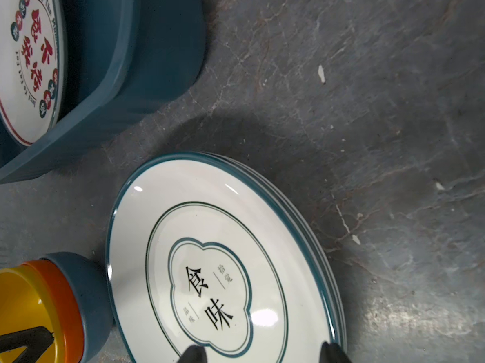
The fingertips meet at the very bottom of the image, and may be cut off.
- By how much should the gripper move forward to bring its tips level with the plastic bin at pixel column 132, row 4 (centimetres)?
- 8.1 centimetres
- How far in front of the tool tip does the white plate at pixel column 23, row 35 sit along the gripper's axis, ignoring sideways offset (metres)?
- 0.280 metres
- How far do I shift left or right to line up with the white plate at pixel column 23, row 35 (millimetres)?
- 253 millimetres to the left
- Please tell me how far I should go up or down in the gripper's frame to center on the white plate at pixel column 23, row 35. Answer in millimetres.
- 105 millimetres up
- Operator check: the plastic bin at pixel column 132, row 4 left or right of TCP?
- left
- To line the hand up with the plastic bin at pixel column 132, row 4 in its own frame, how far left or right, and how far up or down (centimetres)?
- 5.4 centimetres to the left / 10.6 centimetres up
